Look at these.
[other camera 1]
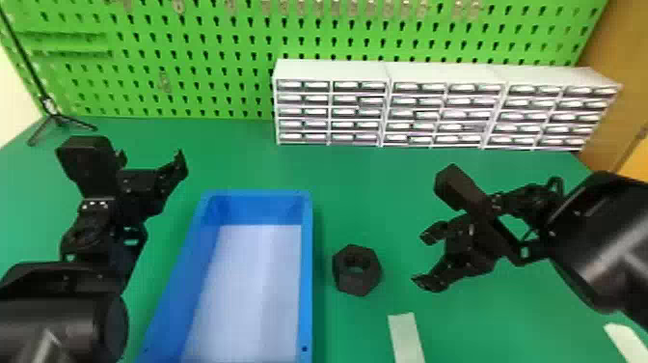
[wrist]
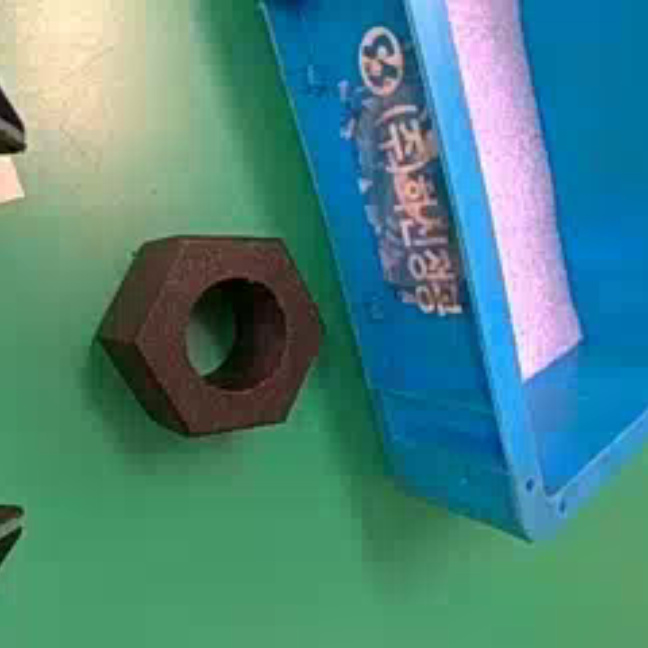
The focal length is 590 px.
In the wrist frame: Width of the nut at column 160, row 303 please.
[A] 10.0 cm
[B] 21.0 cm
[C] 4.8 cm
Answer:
[A]
